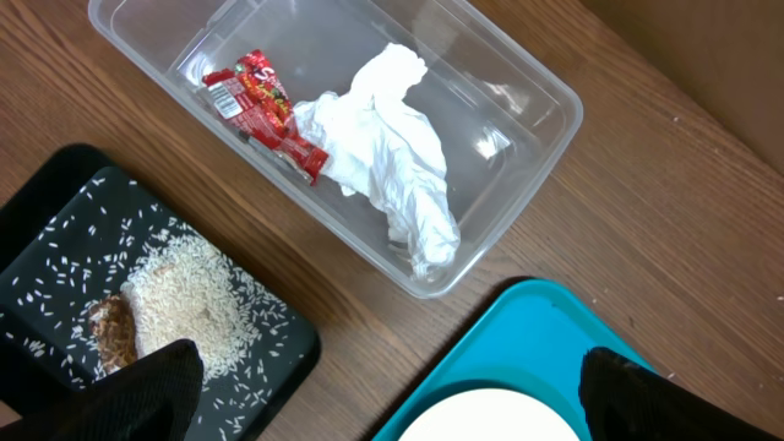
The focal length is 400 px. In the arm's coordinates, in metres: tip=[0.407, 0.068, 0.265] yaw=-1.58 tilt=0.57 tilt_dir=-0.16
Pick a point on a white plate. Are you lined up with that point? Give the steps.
White plate: pixel (483, 414)
Going straight down, the gripper lands at: (361, 291)
Offset right in the image ~ 0.111 m
Offset up in the image ~ -0.110 m
Image right, in the arm's axes = (cos(yaw), sin(yaw)) = (cos(-1.58), sin(-1.58)) = (-0.009, -1.000)
Image up, in the arm's axes = (-sin(yaw), cos(yaw)) = (1.000, -0.009)
Move = offset right * image right + offset up * image up = 0.111 * (-0.009, -1.000) + (-0.110) * (1.000, -0.009) = (-0.111, -0.110) m
Target = tip + move = (0.407, 0.068) + (-0.111, -0.110) = (0.296, -0.042) m
Distance to move = sqrt((-0.111)**2 + (-0.110)**2) = 0.156 m
Lined up (within 0.02 m)? 0.156 >= 0.02, so no
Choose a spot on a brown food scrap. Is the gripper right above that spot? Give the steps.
Brown food scrap: pixel (113, 328)
Going straight down, the gripper lands at: (361, 291)
Offset right in the image ~ -0.204 m
Offset up in the image ~ -0.033 m
Image right, in the arm's axes = (cos(yaw), sin(yaw)) = (cos(-1.58), sin(-1.58)) = (-0.009, -1.000)
Image up, in the arm's axes = (-sin(yaw), cos(yaw)) = (1.000, -0.009)
Move = offset right * image right + offset up * image up = -0.204 * (-0.009, -1.000) + (-0.033) * (1.000, -0.009) = (-0.031, 0.204) m
Target = tip + move = (0.407, 0.068) + (-0.031, 0.204) = (0.376, 0.272) m
Distance to move = sqrt((-0.031)**2 + 0.204**2) = 0.206 m
Lined up (within 0.02 m)? 0.206 >= 0.02, so no
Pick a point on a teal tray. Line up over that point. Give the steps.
Teal tray: pixel (523, 347)
Going straight down, the gripper lands at: (361, 291)
Offset right in the image ~ 0.151 m
Offset up in the image ~ -0.052 m
Image right, in the arm's axes = (cos(yaw), sin(yaw)) = (cos(-1.58), sin(-1.58)) = (-0.009, -1.000)
Image up, in the arm's axes = (-sin(yaw), cos(yaw)) = (1.000, -0.009)
Move = offset right * image right + offset up * image up = 0.151 * (-0.009, -1.000) + (-0.052) * (1.000, -0.009) = (-0.053, -0.151) m
Target = tip + move = (0.407, 0.068) + (-0.053, -0.151) = (0.354, -0.083) m
Distance to move = sqrt((-0.053)**2 + (-0.151)**2) = 0.160 m
Lined up before the move (within 0.02 m)? 0.160 >= 0.02, so no
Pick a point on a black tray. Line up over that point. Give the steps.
Black tray: pixel (58, 224)
Going straight down, the gripper lands at: (361, 291)
Offset right in the image ~ -0.269 m
Offset up in the image ~ 0.054 m
Image right, in the arm's axes = (cos(yaw), sin(yaw)) = (cos(-1.58), sin(-1.58)) = (-0.009, -1.000)
Image up, in the arm's axes = (-sin(yaw), cos(yaw)) = (1.000, -0.009)
Move = offset right * image right + offset up * image up = -0.269 * (-0.009, -1.000) + 0.054 * (1.000, -0.009) = (0.056, 0.269) m
Target = tip + move = (0.407, 0.068) + (0.056, 0.269) = (0.463, 0.337) m
Distance to move = sqrt(0.056**2 + 0.269**2) = 0.275 m
Lined up before the move (within 0.02 m)? 0.275 >= 0.02, so no
